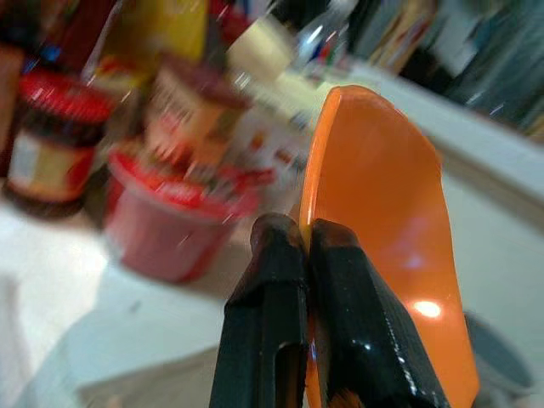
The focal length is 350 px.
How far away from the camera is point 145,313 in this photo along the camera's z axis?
0.866 ft

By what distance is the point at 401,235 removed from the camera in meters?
0.205

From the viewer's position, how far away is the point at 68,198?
0.292m

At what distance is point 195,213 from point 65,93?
0.447 ft

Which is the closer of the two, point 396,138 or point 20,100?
point 396,138

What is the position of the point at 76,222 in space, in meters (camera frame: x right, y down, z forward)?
(-0.178, 0.014, 0.308)

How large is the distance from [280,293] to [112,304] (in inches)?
9.30

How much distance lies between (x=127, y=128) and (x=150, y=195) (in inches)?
4.19

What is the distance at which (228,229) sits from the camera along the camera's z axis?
0.943ft

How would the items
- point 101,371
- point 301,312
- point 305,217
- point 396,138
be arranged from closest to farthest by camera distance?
point 301,312 → point 305,217 → point 396,138 → point 101,371

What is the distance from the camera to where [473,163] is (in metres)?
0.389

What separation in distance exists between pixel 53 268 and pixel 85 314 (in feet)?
0.161

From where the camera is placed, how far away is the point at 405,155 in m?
0.187

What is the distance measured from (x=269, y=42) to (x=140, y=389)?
35.3 centimetres

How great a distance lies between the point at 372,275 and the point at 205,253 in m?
0.245

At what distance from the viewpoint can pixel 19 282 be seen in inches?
9.22

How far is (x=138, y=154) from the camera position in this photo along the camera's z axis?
0.280m

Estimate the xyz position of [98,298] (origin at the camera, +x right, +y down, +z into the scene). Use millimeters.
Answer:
(-131, 69, 254)

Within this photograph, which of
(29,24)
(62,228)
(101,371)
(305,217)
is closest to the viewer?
(305,217)

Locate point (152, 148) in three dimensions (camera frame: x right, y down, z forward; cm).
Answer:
(-10.5, -5.0, 29.5)

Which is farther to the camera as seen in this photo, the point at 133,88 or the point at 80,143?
the point at 133,88

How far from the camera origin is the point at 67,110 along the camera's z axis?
0.253m

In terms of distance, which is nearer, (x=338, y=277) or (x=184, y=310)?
(x=338, y=277)
